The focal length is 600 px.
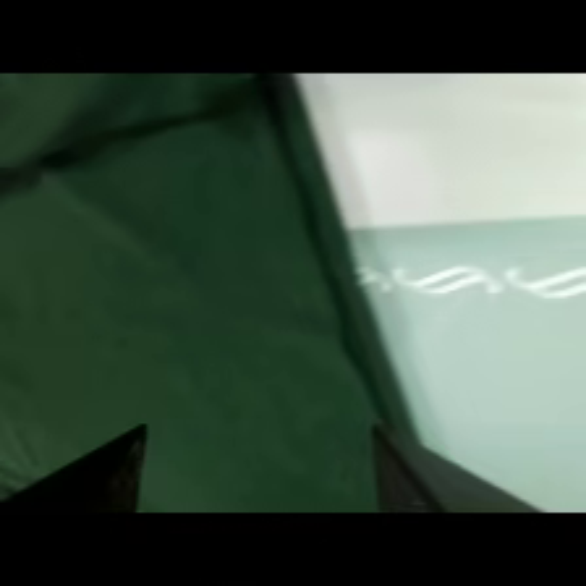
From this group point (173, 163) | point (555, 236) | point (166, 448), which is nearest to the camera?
point (555, 236)

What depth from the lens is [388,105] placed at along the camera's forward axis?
17.8 centimetres

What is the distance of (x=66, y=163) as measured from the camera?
0.274 metres

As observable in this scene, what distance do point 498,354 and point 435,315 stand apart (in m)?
0.023

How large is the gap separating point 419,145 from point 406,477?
0.097m

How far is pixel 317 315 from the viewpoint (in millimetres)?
232

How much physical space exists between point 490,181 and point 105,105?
15.4 cm

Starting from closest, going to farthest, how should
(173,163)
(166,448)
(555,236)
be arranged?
(555,236)
(173,163)
(166,448)

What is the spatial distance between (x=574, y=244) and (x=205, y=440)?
0.675 feet

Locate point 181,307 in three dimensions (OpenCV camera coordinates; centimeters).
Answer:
(-3.3, -0.8, 27.6)

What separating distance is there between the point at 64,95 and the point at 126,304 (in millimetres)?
100

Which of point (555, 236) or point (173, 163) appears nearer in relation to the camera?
point (555, 236)

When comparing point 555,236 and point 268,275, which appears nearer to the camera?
point 555,236

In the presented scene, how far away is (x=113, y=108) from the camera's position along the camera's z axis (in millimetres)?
241

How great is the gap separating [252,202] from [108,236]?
9.0 centimetres

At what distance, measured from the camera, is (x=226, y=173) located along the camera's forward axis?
224 mm

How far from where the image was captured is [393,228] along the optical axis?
0.196 metres

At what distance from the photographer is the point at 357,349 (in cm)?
22.9

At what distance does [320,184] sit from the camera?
0.668 ft

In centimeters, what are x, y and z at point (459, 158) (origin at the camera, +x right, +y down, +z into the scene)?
(5.9, -4.8, 17.4)

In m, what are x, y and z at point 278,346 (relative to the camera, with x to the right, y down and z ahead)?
(0.010, 0.009, 0.252)

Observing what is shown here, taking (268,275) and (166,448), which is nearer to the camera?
(268,275)

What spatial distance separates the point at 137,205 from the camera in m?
0.261
